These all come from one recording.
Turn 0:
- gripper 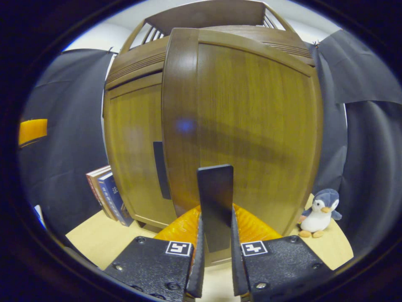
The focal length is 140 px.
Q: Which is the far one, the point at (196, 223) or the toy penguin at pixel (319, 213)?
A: toy penguin at pixel (319, 213)
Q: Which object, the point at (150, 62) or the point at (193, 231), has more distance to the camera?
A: point at (150, 62)
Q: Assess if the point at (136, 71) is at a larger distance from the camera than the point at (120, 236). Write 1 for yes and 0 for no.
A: 0
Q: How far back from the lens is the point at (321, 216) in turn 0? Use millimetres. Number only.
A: 269
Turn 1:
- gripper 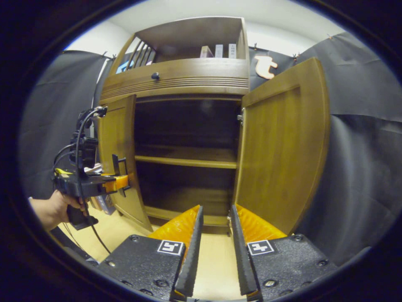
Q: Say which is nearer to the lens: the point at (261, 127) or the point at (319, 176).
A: point at (319, 176)
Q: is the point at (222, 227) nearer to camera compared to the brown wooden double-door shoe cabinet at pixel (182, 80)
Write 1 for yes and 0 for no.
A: 0
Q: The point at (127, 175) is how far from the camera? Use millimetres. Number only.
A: 320
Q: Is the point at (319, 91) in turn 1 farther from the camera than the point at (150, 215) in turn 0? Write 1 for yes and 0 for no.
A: 0
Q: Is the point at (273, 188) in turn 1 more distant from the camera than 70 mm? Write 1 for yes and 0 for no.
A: 1
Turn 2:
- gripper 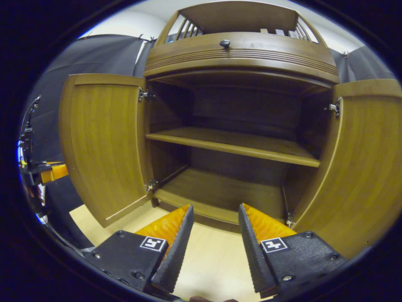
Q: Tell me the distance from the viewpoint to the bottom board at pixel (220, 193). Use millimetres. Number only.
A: 542
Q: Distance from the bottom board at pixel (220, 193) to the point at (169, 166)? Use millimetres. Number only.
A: 266
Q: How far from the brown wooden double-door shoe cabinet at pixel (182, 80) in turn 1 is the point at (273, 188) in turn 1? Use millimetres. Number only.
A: 396
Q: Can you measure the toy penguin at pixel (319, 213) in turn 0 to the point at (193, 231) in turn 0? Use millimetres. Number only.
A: 482
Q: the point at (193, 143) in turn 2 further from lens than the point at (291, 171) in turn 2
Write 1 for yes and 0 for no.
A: 0
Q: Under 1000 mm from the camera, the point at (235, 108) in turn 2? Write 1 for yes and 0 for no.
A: 1
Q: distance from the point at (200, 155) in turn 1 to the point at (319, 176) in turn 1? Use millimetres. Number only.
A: 418
